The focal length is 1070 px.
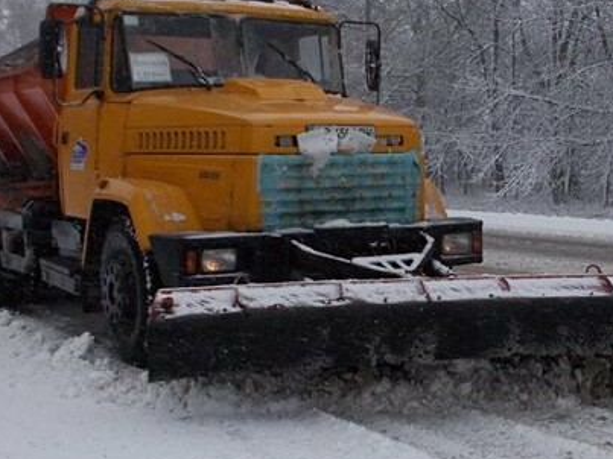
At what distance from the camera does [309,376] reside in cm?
536

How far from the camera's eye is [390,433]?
182 inches

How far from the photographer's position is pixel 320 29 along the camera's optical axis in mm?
7156

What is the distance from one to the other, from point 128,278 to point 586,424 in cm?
277

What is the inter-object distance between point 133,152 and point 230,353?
211 centimetres

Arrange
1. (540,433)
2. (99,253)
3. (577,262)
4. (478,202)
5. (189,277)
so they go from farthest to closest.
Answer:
(478,202) → (577,262) → (99,253) → (189,277) → (540,433)

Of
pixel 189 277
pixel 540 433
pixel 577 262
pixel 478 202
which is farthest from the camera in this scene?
pixel 478 202

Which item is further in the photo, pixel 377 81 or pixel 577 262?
pixel 577 262

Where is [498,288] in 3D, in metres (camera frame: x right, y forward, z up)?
(0.91, 5.01, -0.28)

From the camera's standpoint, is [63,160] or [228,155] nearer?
[228,155]

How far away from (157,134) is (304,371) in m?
1.81

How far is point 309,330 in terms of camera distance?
15.7ft

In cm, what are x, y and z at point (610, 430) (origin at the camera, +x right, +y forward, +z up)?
(132, 457, -88)

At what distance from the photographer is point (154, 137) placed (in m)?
6.30

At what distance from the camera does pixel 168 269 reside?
552 centimetres

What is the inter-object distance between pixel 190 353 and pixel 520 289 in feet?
5.12

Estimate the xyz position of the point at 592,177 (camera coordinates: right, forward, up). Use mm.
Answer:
(6574, 24187, 1208)

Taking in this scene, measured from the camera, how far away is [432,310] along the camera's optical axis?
484cm

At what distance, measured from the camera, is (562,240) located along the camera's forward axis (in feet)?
48.7

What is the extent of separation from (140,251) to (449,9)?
81.6ft

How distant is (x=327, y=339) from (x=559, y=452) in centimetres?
115

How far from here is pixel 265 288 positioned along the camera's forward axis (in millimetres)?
4922

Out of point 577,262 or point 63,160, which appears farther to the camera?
point 577,262
